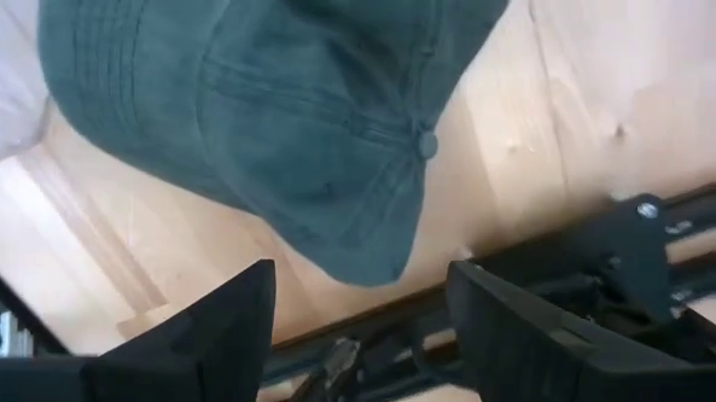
(1) Is the dark green cotton cap @ (x=294, y=121) at a distance of less than 0.051 metres from the tips of the gripper fingers?
Solution: no
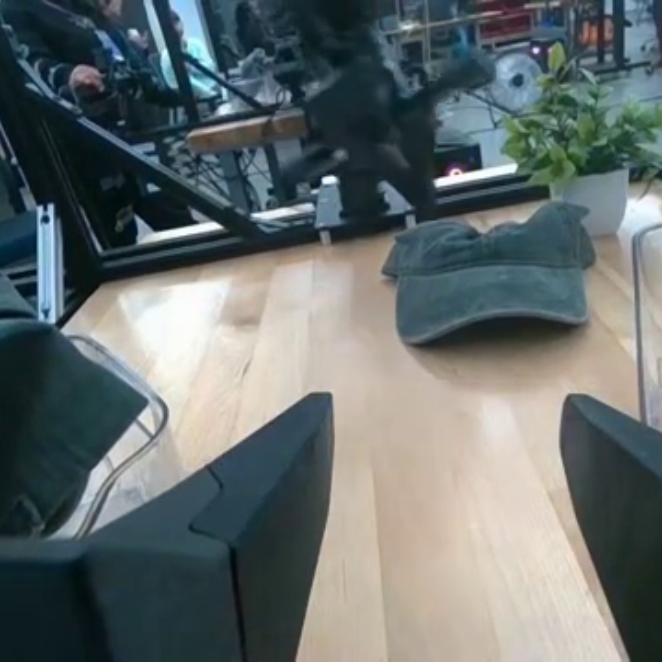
(2) Is the green hat @ (x=495, y=273) at a distance of less than 0.5 metres from the tips of the gripper fingers?
Solution: yes
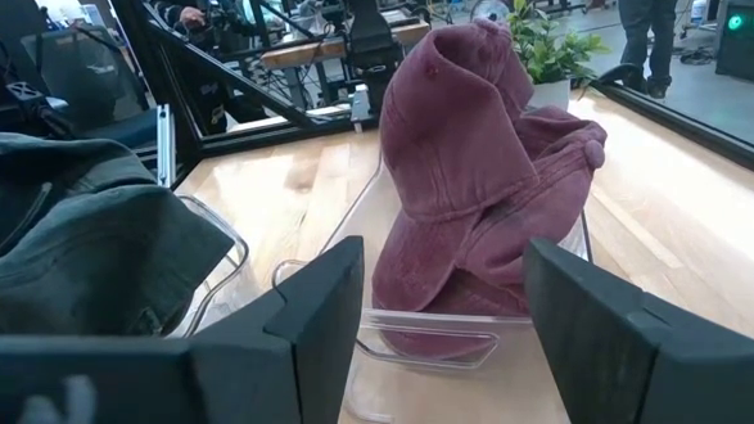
(3) Is the maroon hat @ (x=477, y=154) at a distance of less than 0.3 metres from the tips of the gripper fingers?
Solution: yes
